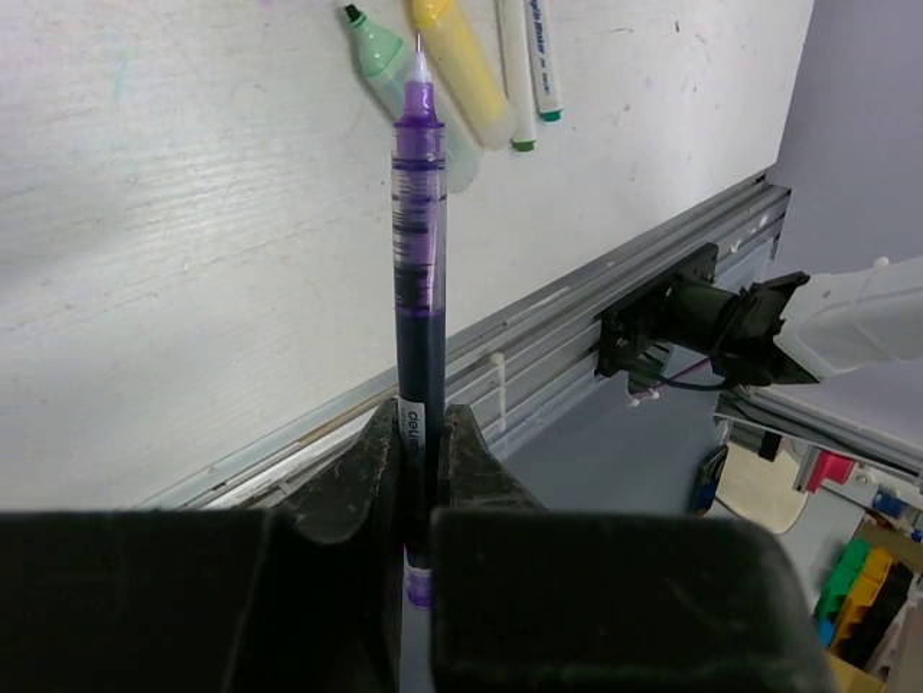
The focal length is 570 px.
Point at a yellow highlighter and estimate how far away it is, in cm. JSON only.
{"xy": [450, 42], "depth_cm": 25.9}
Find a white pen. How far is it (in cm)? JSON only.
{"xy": [540, 32], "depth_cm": 30.0}
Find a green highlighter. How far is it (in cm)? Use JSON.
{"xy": [382, 54], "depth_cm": 23.8}
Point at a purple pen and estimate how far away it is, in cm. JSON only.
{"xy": [418, 159], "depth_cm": 9.1}
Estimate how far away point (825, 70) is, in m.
0.60
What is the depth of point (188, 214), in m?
0.22
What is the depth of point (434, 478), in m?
0.12
